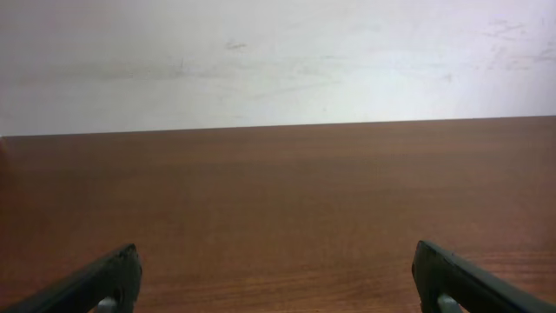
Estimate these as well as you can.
Work out how far the point at [82, 230] is from the camera's viewpoint.
=> about 14.1 inches
I want to know how far the point at [101, 200] is from the point at [191, 202].
=> about 5.3 inches
what depth is the point at [33, 176] at
=> about 18.4 inches
distance from camera to the point at [227, 262]?
=> about 12.3 inches
Need depth of the point at [101, 200] from the camera.
=> about 16.1 inches
From the camera's point of view, which is nearer: the point at [115, 142] or the point at [191, 202]?
=> the point at [191, 202]
How far are the point at [33, 176] and the point at [227, 262] from each other?
=> about 15.6 inches
If I'm looking through this camera, how far away is the point at [433, 204]?
=> about 15.4 inches
